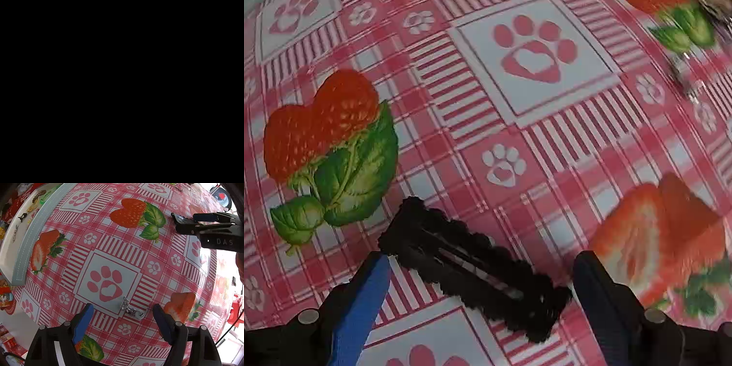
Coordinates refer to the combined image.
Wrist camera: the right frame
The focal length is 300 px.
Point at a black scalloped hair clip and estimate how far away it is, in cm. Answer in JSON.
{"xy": [474, 268], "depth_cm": 11.7}
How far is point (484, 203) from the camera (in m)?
0.129
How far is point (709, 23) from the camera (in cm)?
15.4
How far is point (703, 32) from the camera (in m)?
0.152
